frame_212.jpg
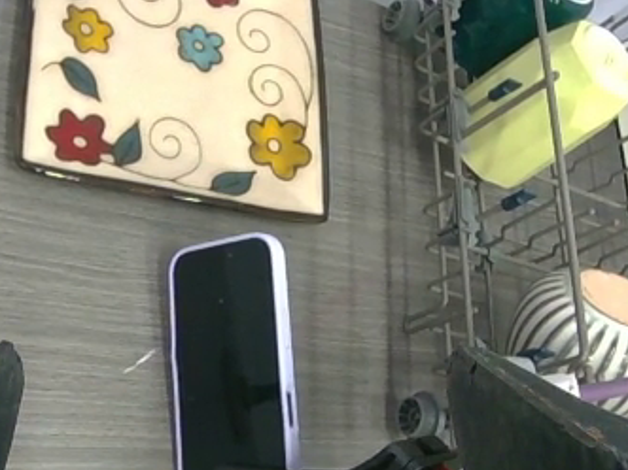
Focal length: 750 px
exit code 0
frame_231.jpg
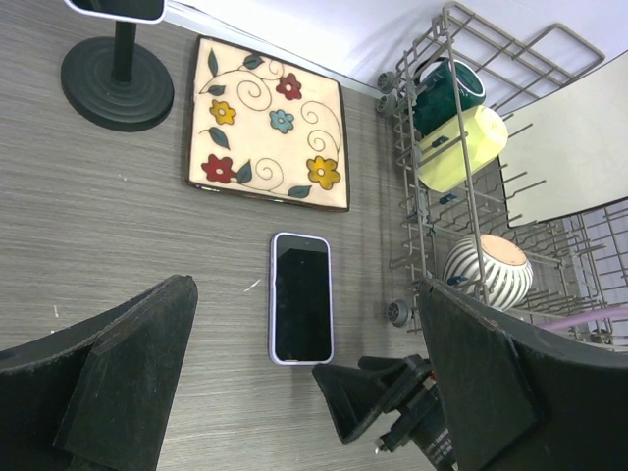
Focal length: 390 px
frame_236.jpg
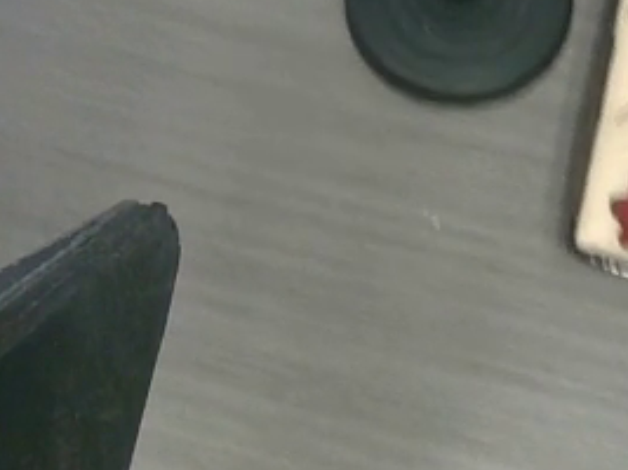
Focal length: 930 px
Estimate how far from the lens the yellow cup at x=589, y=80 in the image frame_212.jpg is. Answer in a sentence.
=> The camera depth at the yellow cup at x=589, y=80 in the image frame_212.jpg is 0.496 meters.
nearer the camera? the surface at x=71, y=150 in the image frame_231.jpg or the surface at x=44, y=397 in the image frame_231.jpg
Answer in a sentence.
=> Between the surface at x=71, y=150 in the image frame_231.jpg and the surface at x=44, y=397 in the image frame_231.jpg, the one more in the foreground is the surface at x=44, y=397 in the image frame_231.jpg.
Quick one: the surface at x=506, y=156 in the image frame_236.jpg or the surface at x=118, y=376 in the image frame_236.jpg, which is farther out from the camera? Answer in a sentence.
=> Between the surface at x=118, y=376 in the image frame_236.jpg and the surface at x=506, y=156 in the image frame_236.jpg, the object deeper in the scene is the surface at x=506, y=156 in the image frame_236.jpg.
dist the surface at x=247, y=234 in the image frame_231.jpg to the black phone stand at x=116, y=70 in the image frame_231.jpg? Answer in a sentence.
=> The distance from the surface at x=247, y=234 in the image frame_231.jpg to the black phone stand at x=116, y=70 in the image frame_231.jpg is 0.218 meters.
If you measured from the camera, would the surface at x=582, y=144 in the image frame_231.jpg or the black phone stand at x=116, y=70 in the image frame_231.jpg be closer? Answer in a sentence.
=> Of the surface at x=582, y=144 in the image frame_231.jpg and the black phone stand at x=116, y=70 in the image frame_231.jpg, nearest the camera position is the black phone stand at x=116, y=70 in the image frame_231.jpg.
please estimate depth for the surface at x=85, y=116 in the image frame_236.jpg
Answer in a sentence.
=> The range from the camera to the surface at x=85, y=116 in the image frame_236.jpg is 0.450 meters.
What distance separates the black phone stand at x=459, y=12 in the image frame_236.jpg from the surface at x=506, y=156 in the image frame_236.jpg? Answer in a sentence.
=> The actual distance between the black phone stand at x=459, y=12 in the image frame_236.jpg and the surface at x=506, y=156 in the image frame_236.jpg is close to 0.071 meters.
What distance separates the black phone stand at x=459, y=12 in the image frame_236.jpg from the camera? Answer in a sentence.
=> The black phone stand at x=459, y=12 in the image frame_236.jpg sits 0.423 meters from the camera.
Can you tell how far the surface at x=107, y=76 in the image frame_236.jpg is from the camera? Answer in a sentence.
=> Along the camera's viewing axis, the surface at x=107, y=76 in the image frame_236.jpg is 0.453 meters out.
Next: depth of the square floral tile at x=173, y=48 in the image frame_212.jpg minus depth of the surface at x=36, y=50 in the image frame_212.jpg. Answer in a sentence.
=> Compared with the surface at x=36, y=50 in the image frame_212.jpg, the square floral tile at x=173, y=48 in the image frame_212.jpg is farther from the lens by 0.066 meters.
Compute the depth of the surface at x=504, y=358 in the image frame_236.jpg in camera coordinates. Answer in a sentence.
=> From the lens, the surface at x=504, y=358 in the image frame_236.jpg is about 0.406 meters away.
